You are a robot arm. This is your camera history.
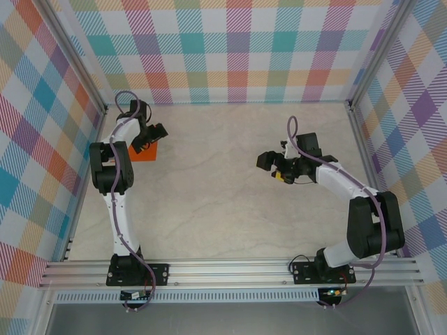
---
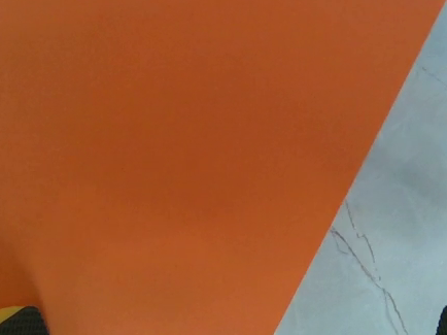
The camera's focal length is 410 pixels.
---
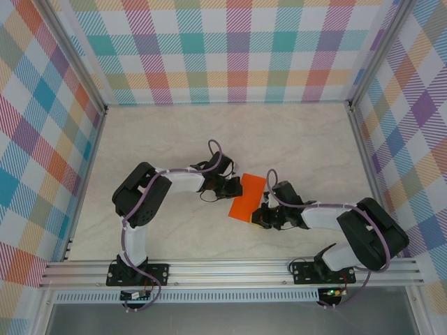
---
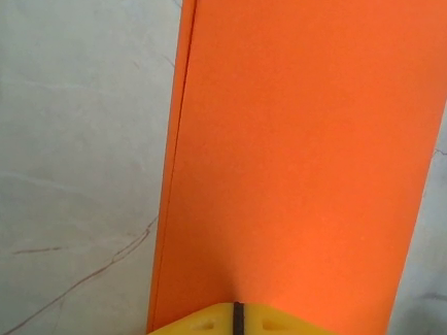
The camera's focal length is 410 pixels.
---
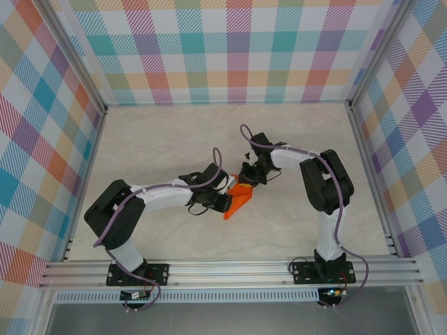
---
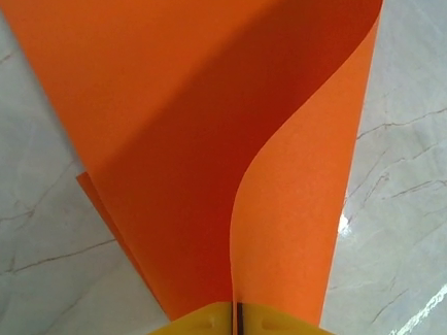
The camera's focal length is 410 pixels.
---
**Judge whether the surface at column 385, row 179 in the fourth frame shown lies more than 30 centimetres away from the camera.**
Nope

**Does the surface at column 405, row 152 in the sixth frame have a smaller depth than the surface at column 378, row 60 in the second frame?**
Nope

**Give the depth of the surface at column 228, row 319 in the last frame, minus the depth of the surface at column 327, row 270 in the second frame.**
-2.7 centimetres

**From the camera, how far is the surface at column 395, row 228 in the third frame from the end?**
13.1 centimetres

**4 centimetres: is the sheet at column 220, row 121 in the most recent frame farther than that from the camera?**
Yep

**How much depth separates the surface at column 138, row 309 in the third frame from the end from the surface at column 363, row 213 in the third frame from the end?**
4.0 centimetres

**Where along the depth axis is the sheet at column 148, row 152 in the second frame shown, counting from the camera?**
9.3 centimetres

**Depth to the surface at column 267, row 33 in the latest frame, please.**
10.8 centimetres

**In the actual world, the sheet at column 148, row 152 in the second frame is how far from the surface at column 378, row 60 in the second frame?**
6.1 centimetres

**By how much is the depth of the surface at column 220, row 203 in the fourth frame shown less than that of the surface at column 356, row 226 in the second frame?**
2.2 centimetres

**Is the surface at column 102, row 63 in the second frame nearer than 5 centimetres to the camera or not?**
Nope

